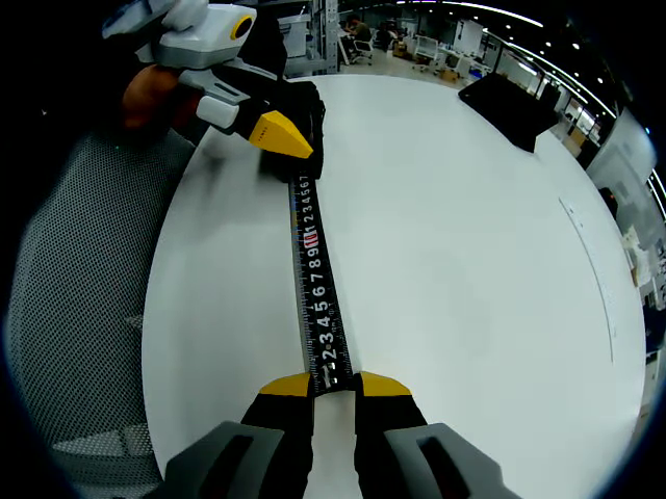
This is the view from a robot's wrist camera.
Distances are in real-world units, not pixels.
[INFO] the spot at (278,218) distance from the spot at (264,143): 65 millimetres
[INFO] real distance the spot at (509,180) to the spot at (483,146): 77 millimetres
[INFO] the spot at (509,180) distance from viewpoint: 220 millimetres
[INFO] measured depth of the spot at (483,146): 253 millimetres
